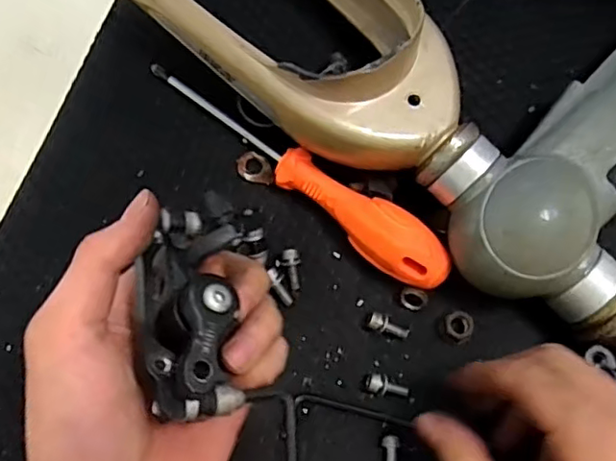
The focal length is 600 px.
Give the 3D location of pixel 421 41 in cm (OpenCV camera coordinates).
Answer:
(5.8, -9.7, 31.1)

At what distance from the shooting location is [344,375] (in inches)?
12.54

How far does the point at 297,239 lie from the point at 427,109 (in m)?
0.097

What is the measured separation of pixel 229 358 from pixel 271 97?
0.141 metres

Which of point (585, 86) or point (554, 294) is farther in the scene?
point (585, 86)

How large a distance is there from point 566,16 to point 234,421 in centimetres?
31.4

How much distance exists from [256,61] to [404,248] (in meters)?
0.120

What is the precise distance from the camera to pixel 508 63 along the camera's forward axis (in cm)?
36.8

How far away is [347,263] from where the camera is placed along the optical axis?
0.334 m

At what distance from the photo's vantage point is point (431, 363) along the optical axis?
317 millimetres

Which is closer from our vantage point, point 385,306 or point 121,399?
point 121,399

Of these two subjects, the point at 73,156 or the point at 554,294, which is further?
the point at 73,156

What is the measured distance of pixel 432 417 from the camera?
26.6 centimetres

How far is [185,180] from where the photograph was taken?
34.0 centimetres

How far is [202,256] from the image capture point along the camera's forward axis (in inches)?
9.54

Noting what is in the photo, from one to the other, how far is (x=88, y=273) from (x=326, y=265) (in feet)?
0.485

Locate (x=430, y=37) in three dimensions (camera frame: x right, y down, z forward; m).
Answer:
(0.063, -0.099, 0.312)

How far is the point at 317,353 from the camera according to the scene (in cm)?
32.0

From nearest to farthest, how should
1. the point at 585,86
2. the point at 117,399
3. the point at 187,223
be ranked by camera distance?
the point at 117,399, the point at 187,223, the point at 585,86

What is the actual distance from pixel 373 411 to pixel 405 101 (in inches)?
6.24

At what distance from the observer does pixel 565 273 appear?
0.289 m

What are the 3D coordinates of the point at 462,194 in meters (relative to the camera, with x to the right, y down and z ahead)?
(0.077, -0.018, 0.303)

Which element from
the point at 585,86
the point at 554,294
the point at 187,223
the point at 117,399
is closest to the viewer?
the point at 117,399
